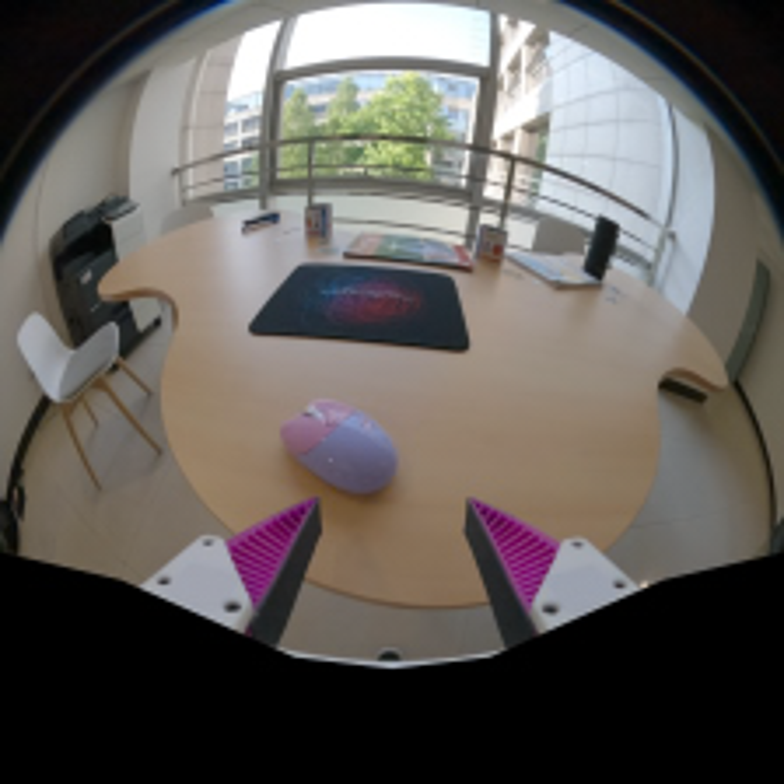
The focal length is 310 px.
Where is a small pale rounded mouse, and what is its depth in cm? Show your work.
Pixel: (341, 446)
Edge pixels: (316, 472), (368, 420)
Span in pixels = sqrt((368 - 316)^2 + (472 - 420)^2) = 74 px
Physical span: about 5.6 cm
Depth = focal length * physical span / span in pixels = 310 * 5.6 / 74 = 23.5 cm
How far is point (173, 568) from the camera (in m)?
0.069
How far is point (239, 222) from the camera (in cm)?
90.2
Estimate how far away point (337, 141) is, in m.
1.492
